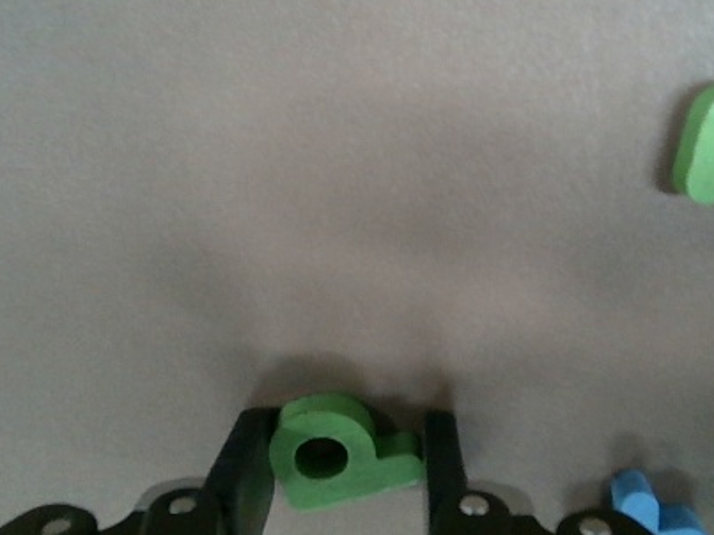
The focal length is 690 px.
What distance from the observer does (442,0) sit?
0.410ft

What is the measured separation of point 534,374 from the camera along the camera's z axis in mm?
151

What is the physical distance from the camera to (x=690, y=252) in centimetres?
13.9

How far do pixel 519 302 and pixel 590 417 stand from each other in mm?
33

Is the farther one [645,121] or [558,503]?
[558,503]

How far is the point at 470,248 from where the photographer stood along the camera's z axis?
142mm

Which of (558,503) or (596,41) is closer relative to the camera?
(596,41)

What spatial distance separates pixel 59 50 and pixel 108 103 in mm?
13

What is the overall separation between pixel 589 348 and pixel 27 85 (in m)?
0.128

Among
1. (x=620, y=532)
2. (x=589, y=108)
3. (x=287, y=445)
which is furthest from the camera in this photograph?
(x=287, y=445)

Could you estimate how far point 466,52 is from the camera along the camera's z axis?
5.04 inches

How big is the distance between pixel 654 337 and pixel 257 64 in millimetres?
101

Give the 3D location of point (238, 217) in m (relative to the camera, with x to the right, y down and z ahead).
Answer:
(-0.024, -0.011, 0.142)

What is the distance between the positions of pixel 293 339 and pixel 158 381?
32mm

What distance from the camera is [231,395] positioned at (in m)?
0.157

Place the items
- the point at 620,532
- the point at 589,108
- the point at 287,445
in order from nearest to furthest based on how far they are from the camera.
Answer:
the point at 620,532
the point at 589,108
the point at 287,445

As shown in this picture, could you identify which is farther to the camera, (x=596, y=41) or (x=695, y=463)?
(x=695, y=463)

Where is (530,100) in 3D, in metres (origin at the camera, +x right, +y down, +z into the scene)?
(0.034, -0.033, 0.130)

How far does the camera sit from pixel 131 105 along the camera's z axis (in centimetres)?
13.5

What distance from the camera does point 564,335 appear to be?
0.147 meters

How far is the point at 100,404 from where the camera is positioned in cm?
16.0

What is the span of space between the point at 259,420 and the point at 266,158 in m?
0.059

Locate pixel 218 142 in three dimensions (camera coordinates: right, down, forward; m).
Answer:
(-0.027, -0.025, 0.137)
